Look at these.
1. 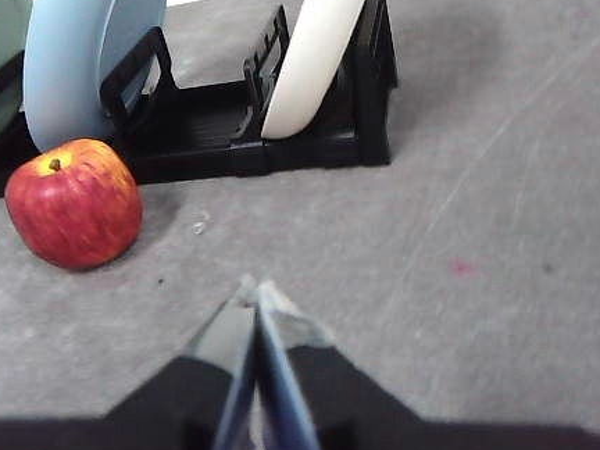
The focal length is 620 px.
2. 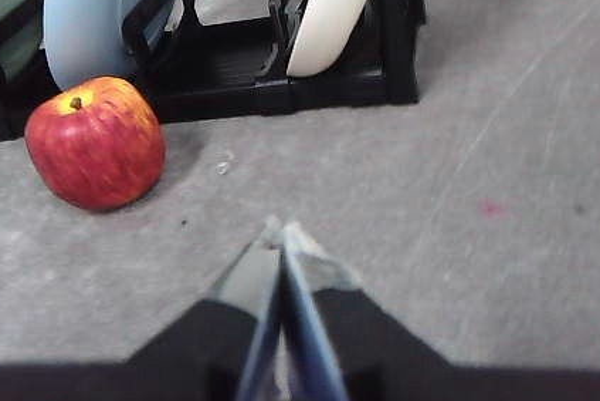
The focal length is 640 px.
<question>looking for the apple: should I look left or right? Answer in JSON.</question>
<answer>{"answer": "left"}</answer>
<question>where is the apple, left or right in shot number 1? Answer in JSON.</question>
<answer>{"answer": "left"}</answer>
